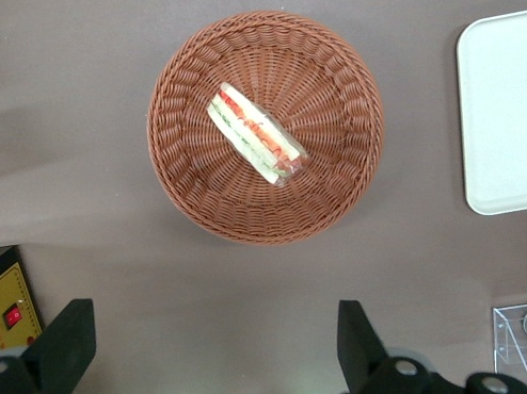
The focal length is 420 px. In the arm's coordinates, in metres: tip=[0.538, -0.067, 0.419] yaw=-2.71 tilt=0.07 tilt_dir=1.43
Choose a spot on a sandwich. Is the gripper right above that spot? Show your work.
Sandwich: pixel (256, 132)
Going straight down, the gripper lands at: (248, 158)
Offset right in the picture: about 0.009 m
Offset up in the picture: about 0.027 m
Picture right, in the arm's axes = (cos(yaw), sin(yaw)) = (cos(-2.71), sin(-2.71)) = (-0.908, -0.418)
Picture up, in the arm's axes = (-sin(yaw), cos(yaw)) = (0.418, -0.908)
Move = offset right * picture right + offset up * picture up = 0.009 * (-0.908, -0.418) + 0.027 * (0.418, -0.908) = (0.003, -0.028) m
New position = tip + move = (0.538, -0.067) + (0.003, -0.028) = (0.541, -0.095) m
Length of the move = sqrt(0.003^2 + (-0.028)^2) = 0.028 m
Lined up (within 0.02 m)? 0.028 >= 0.02, so no
